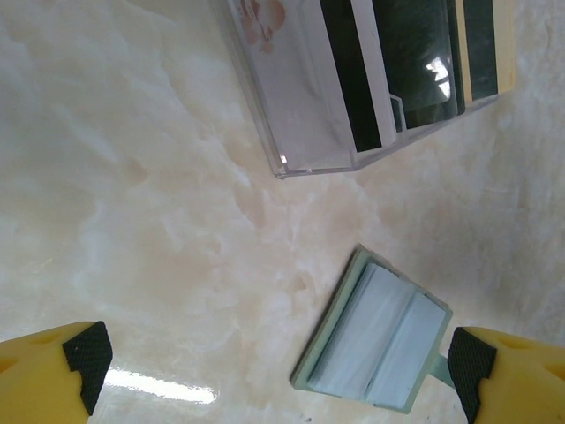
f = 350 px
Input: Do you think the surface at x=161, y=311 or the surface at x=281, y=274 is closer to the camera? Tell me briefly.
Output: The surface at x=161, y=311 is in front.
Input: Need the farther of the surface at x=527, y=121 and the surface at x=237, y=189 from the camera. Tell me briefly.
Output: The surface at x=527, y=121 is the farther one.
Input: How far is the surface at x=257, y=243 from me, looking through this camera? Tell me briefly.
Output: The surface at x=257, y=243 sits about 19.9 cm away.
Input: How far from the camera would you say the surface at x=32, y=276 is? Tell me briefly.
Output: Looks like 14.1 cm.
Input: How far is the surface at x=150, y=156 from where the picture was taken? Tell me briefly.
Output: It's 15.8 cm away.
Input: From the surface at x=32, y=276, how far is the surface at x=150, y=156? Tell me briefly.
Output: Best guess: 6.9 cm.
